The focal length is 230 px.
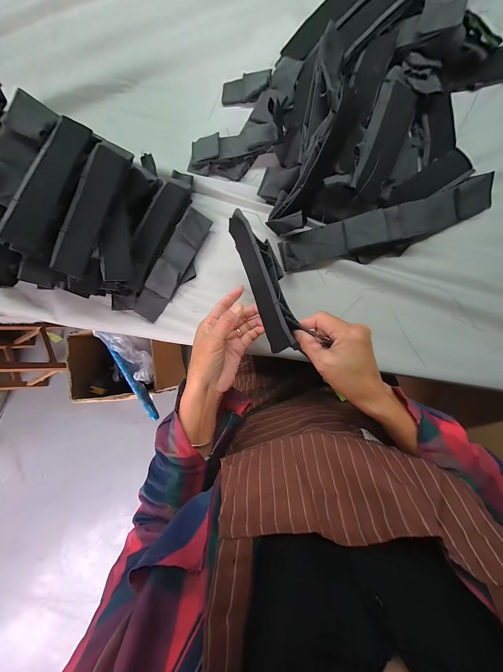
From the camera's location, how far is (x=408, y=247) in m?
0.34

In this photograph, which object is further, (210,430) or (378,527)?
(210,430)

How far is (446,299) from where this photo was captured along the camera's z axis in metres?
0.33

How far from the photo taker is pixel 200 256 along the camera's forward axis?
40.2 cm

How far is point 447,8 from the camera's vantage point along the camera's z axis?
30.0 cm

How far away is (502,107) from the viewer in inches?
13.18

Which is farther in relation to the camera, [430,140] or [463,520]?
[430,140]

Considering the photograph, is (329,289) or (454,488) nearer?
(454,488)

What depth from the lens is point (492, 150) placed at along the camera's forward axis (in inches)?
13.13

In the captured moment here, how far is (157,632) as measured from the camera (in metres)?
0.15

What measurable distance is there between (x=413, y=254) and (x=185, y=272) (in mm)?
360

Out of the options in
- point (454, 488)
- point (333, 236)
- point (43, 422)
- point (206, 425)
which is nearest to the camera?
point (454, 488)

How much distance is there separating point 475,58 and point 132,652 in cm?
72.3

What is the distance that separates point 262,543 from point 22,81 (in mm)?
845

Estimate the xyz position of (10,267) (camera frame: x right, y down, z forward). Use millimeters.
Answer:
(-377, -108, 358)

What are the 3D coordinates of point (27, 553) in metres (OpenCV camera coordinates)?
(-1.385, 1.341, 1.412)

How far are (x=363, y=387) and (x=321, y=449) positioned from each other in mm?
78

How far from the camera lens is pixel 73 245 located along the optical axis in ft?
1.06

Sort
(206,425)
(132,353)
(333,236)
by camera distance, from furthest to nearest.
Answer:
1. (132,353)
2. (333,236)
3. (206,425)

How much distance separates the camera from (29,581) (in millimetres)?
1376

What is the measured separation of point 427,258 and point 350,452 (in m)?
0.31

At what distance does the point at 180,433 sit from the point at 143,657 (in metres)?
0.16

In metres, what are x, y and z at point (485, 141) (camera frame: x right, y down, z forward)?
(0.345, -0.285, 0.336)
